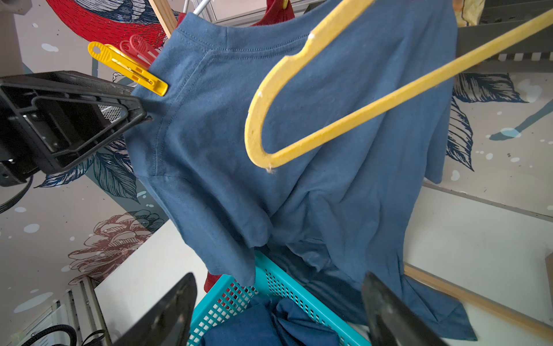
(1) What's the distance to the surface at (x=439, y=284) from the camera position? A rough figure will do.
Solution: It's 0.36 m away.
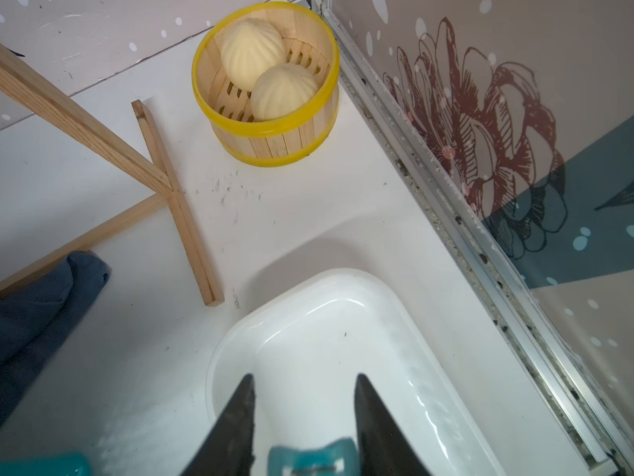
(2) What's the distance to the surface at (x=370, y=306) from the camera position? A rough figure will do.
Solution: It's 0.25 m away.
